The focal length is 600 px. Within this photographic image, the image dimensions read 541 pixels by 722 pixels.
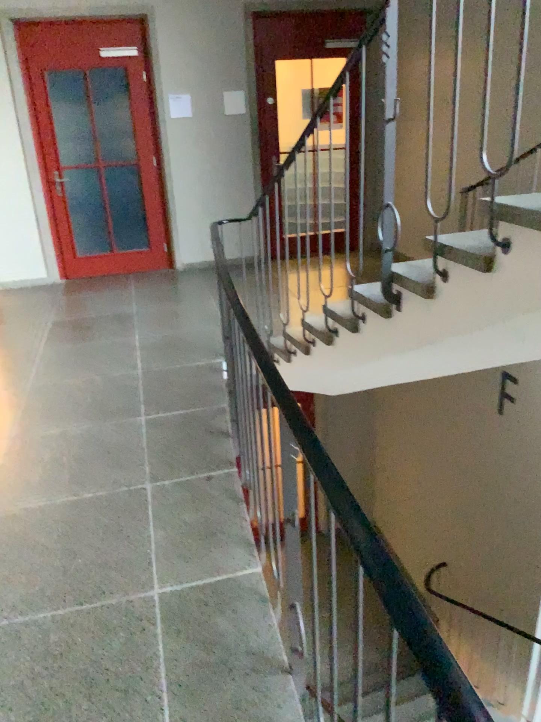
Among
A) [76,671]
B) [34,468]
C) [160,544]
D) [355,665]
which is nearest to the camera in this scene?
[355,665]

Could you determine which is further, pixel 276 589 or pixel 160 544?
pixel 160 544

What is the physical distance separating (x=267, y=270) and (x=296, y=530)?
2.26 meters

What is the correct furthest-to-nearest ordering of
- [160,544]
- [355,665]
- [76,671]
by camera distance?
[160,544], [76,671], [355,665]

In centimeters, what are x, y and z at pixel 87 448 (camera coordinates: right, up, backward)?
(-93, -49, -307)

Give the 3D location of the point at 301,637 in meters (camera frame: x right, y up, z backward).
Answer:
(0.09, -0.81, -1.70)

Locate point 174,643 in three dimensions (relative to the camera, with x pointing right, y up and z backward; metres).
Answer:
(-0.30, -0.92, -1.90)

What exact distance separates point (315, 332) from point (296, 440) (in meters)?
1.87

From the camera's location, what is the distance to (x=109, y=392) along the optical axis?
3693 mm

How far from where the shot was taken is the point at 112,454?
9.88 feet

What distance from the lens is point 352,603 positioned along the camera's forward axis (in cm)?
127

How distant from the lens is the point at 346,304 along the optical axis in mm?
2848

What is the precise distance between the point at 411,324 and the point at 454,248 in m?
0.49

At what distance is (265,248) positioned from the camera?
3.55 meters

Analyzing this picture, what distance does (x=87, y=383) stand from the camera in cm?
382

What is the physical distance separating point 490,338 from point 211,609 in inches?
52.1

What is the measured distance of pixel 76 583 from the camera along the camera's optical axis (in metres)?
2.17

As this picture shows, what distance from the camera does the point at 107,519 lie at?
251cm

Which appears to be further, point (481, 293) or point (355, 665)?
point (481, 293)

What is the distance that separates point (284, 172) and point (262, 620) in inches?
85.3

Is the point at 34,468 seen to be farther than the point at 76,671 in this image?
Yes

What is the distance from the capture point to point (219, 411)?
3.42 meters

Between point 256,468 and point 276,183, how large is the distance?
169 cm
